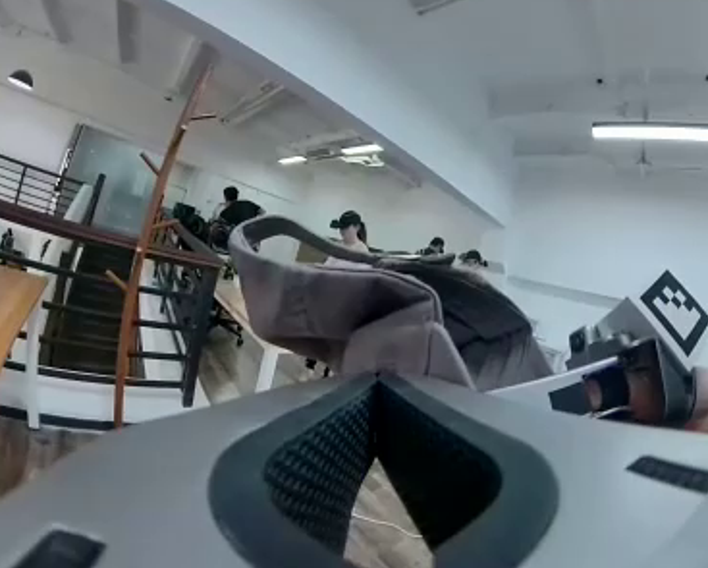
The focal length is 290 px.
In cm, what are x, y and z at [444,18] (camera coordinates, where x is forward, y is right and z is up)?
(181.5, 76.5, 227.6)

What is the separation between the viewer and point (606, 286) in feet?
9.14

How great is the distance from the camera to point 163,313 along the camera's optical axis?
268.7cm

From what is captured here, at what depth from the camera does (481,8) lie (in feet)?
5.22

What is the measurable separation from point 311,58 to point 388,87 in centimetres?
68.2

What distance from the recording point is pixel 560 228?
10.455 ft

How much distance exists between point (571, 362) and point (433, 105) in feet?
8.59

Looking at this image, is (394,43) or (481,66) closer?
(394,43)

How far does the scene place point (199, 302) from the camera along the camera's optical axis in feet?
5.00

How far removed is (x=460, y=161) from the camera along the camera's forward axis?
103.04 inches

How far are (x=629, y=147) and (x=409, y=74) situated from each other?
2674 mm

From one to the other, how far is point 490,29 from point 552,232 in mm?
2573

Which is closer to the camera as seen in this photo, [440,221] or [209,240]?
[209,240]

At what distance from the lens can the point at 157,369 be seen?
6.686 feet

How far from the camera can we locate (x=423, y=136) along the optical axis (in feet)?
7.22

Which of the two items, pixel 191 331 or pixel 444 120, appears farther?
pixel 444 120

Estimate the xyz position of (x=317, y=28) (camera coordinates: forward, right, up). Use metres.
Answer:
(1.404, -0.265, 1.581)

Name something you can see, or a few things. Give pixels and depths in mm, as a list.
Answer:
- coat rack (134,275): 826 mm
